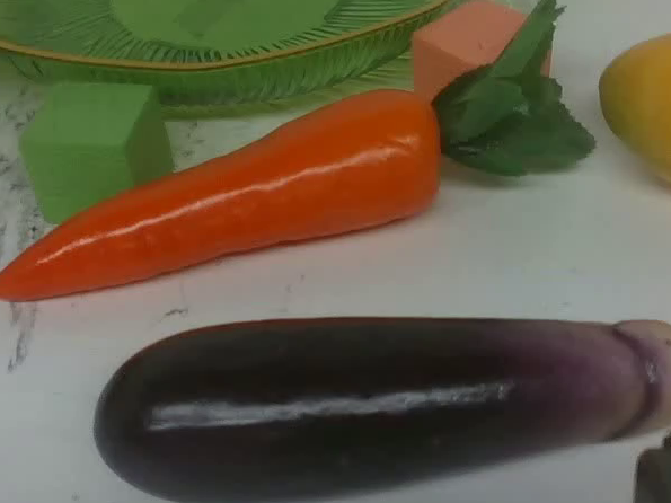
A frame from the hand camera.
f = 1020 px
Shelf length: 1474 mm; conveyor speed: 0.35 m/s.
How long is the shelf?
1474 mm
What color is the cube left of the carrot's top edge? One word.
Green
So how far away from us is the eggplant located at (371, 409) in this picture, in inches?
Approx. 9.3 inches
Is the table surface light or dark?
light, mostly white
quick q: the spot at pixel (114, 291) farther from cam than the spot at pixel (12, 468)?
Yes
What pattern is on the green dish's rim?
fine radiating ridges
